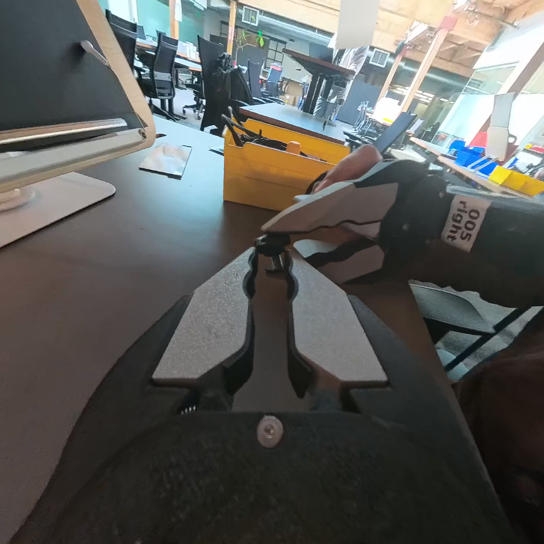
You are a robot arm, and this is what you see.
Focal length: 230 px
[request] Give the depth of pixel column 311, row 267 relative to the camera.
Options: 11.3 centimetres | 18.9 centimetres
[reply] 11.3 centimetres
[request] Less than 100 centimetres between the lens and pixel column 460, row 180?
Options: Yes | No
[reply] No
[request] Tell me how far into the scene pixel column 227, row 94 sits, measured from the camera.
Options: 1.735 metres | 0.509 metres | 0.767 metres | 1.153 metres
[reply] 1.735 metres
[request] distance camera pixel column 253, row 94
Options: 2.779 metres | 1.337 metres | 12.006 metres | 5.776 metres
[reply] 2.779 metres
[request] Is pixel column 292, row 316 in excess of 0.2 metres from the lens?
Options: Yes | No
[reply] No
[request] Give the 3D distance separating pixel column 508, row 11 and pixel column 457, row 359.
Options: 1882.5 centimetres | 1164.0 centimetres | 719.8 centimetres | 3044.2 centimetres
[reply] 719.8 centimetres
